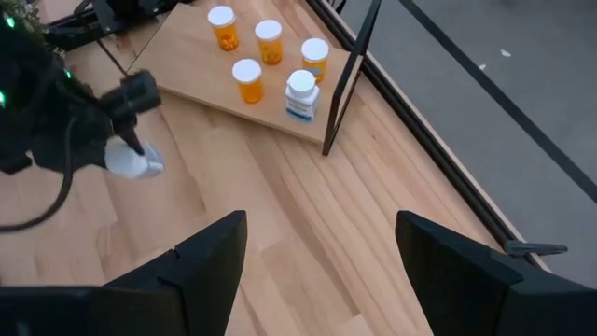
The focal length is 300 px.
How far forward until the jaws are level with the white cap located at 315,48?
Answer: 43.6 centimeters.
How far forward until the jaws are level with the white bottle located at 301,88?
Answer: 36.2 centimeters.
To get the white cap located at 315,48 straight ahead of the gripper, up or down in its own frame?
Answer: Up.
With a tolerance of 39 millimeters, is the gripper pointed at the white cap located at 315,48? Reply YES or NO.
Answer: NO.
